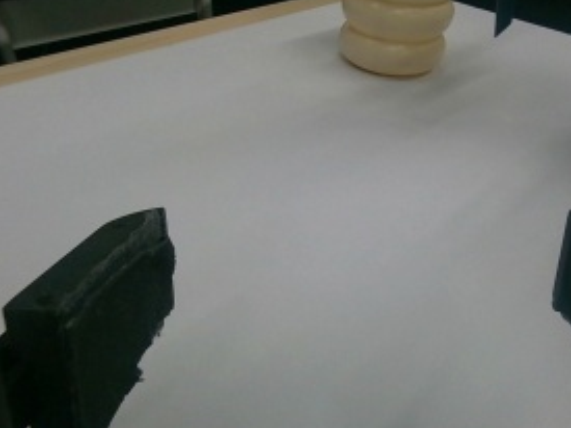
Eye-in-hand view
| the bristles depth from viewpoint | Not in this picture. |
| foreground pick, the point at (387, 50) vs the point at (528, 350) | The point at (528, 350). |
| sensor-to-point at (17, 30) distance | 59.6 in. |
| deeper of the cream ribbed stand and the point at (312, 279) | The cream ribbed stand. |
